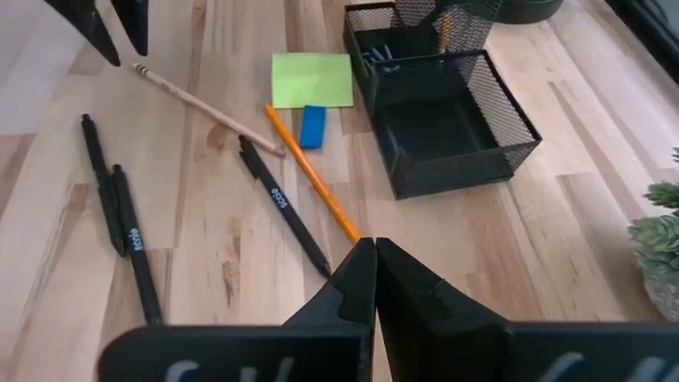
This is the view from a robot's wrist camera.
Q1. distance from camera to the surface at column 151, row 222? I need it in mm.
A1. About 258 mm.

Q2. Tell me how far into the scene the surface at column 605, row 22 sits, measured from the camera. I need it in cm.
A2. I'd estimate 41.2 cm.

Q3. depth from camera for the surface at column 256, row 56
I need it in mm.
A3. Looks like 355 mm.

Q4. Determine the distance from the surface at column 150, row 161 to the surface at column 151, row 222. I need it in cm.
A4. My estimate is 5.7 cm.

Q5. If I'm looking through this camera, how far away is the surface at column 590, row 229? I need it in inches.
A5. The depth is 10.8 in.

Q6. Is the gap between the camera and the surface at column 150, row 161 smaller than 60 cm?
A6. Yep.

